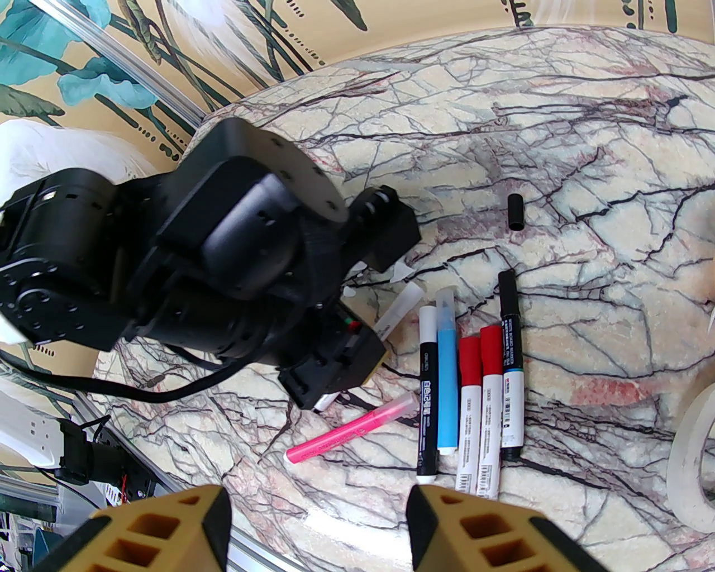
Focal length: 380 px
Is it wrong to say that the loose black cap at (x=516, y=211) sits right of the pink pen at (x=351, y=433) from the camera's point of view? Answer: no
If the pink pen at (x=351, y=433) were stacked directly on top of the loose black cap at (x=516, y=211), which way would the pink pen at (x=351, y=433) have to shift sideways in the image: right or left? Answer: right
